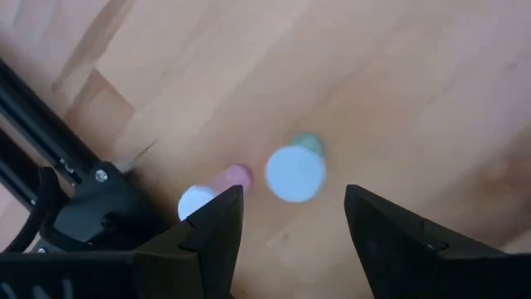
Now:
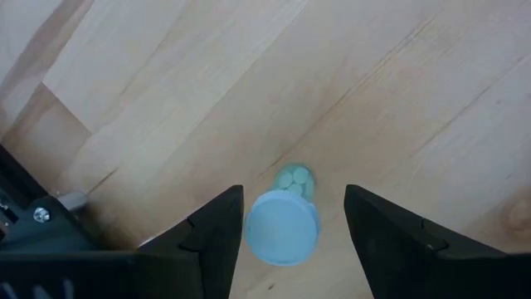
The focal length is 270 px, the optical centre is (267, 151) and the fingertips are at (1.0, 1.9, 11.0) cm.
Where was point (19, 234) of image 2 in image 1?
[82, 193]
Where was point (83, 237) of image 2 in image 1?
[133, 194]
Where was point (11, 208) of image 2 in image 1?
[76, 171]
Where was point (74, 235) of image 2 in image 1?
[125, 193]
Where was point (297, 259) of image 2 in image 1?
[307, 195]
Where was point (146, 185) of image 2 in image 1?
[181, 153]
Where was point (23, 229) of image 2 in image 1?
[86, 189]
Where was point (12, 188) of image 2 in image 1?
[75, 156]
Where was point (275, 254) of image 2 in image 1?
[290, 193]
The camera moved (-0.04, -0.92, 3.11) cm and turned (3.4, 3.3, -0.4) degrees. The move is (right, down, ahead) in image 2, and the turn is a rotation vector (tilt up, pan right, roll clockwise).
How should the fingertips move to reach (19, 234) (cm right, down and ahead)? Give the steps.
Same point in image 1: (82, 193)
Lens distortion: small
With the camera's turn undone = (82, 193) rotated by (-3.4, -3.3, 0.4) degrees = (56, 210)
Shift in x = 56 − 19 = 37 px
Pixels from centre = 56 − 267 = -211 px
Depth = (focal length × move right − pixels from centre × move ahead) / shift = (270 × (-0.04) − (-211) × 3.11) / 37 = (-10.8 − (-656.21)) / 37 = 645.41 / 37 = 17.4 cm
Right of the camera ≈ -16.3 cm
Down from the camera ≈ 5.4 cm
From the fingertips = (right, down, depth) − fingertips = (-16.3, 5.4, 17.4) − (1.0, 1.9, 11.0) = (-17.3, 3.5, 6.4) cm
Is that point where the fingertips would close? no
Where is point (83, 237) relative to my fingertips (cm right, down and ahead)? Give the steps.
Same point in image 1: (133, 194)
Lens distortion: small
With the camera's turn undone = (133, 194) rotated by (-3.4, -3.3, 0.4) degrees = (111, 211)
Shift in x = 111 − 83 = 28 px
Pixels from centre = 111 − 267 = -156 px
Depth = (focal length × move right − pixels from centre × move ahead) / shift = (270 × (-0.04) − (-156) × 3.11) / 28 = (-10.8 − (-485.16)) / 28 = 474.36 / 28 = 16.9 cm
Right of the camera ≈ -11.7 cm
Down from the camera ≈ 5.4 cm
From the fingertips = (right, down, depth) − fingertips = (-11.7, 5.4, 16.9) − (1.0, 1.9, 11.0) = (-12.7, 3.5, 5.9) cm
Is that point where the fingertips would close? no
